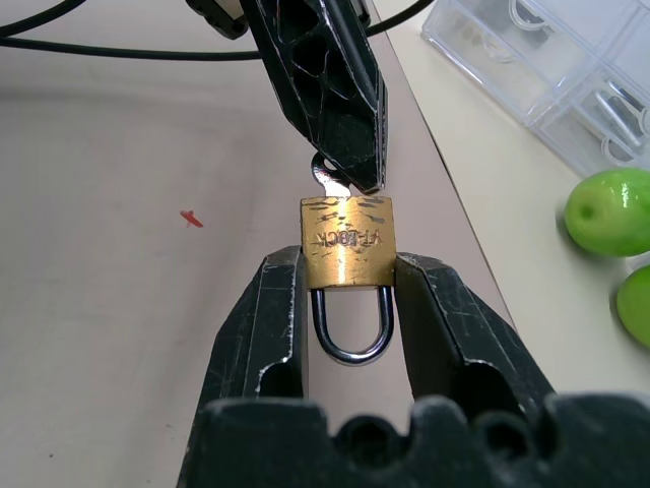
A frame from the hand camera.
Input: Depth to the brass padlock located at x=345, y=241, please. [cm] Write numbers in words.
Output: Eleven centimetres.
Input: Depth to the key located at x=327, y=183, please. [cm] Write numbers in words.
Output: Twelve centimetres.
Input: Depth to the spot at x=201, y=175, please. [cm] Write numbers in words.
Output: Twenty-six centimetres.
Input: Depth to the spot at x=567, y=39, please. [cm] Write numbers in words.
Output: Thirty-five centimetres.
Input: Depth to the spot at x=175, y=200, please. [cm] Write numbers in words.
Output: Twenty-five centimetres.
